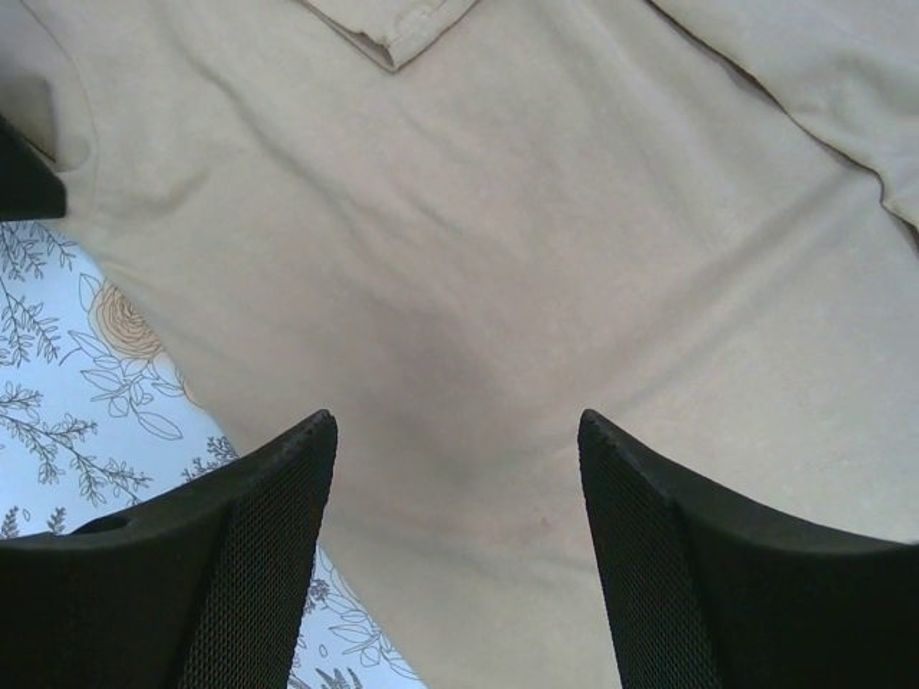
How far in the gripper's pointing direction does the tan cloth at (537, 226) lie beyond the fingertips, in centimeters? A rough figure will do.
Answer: 11 centimeters
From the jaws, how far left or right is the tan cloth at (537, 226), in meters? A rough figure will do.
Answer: right by 0.03 meters
